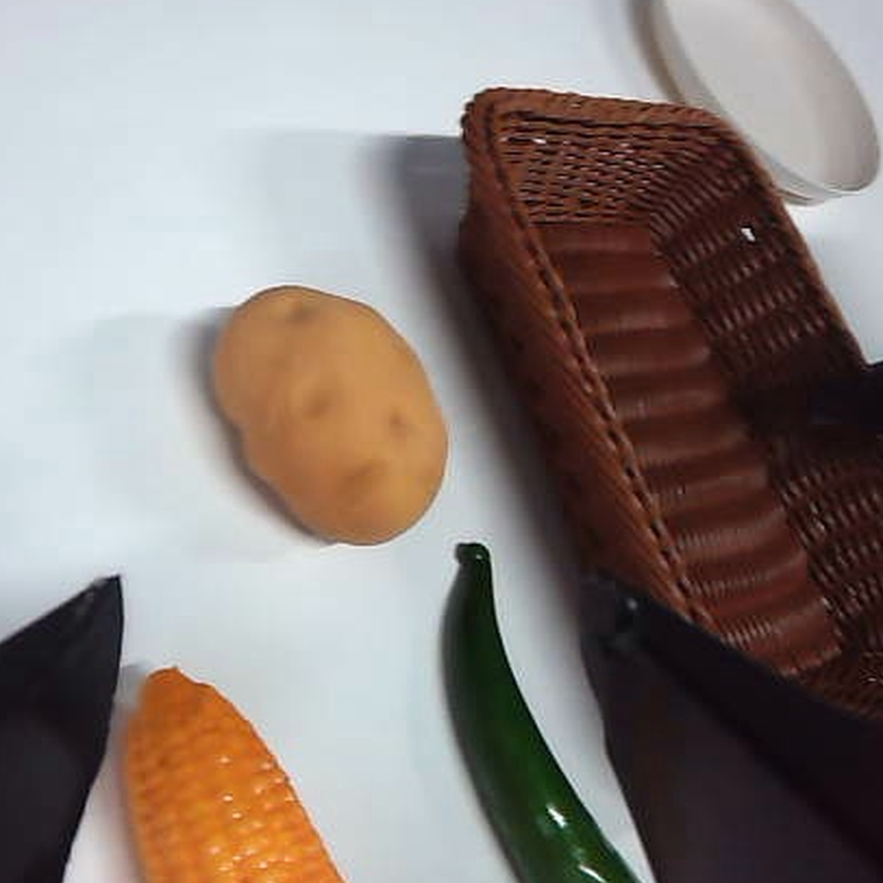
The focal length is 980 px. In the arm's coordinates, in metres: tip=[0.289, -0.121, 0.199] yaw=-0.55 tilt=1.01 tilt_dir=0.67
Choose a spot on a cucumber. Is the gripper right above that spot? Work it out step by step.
Cucumber: pixel (523, 757)
Where the gripper would land: (33, 819)
Offset right in the image ≈ 0.145 m
Offset up in the image ≈ 0.026 m
Image right, in the arm's axes = (cos(yaw), sin(yaw)) = (cos(-0.55), sin(-0.55)) = (0.853, -0.523)
Image up, in the arm's axes = (-sin(yaw), cos(yaw)) = (0.523, 0.853)
Move = offset right × image right + offset up × image up = 0.145 × (0.853, -0.523) + 0.026 × (0.523, 0.853) = (0.137, -0.054) m
New position = tip + move = (0.289, -0.121) + (0.137, -0.054) = (0.426, -0.175) m
Length of the move = √(0.137² + (-0.054)²) = 0.147 m
Lined up (within 0.02 m)? 0.147 ≥ 0.02, so no
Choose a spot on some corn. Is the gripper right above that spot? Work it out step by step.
Corn: pixel (229, 812)
Where the gripper would land: (33, 819)
Offset right in the image ≈ 0.039 m
Offset up in the image ≈ -0.002 m
Image right, in the arm's axes = (cos(yaw), sin(yaw)) = (cos(-0.55), sin(-0.55)) = (0.853, -0.523)
Image up, in the arm's axes = (-sin(yaw), cos(yaw)) = (0.523, 0.853)
Move = offset right × image right + offset up × image up = 0.039 × (0.853, -0.523) + (-0.002) × (0.523, 0.853) = (0.032, -0.022) m
New position = tip + move = (0.289, -0.121) + (0.032, -0.022) = (0.321, -0.143) m
Length of the move = √(0.032² + (-0.022)²) = 0.039 m
Lined up (within 0.02 m)? 0.039 ≥ 0.02, so no
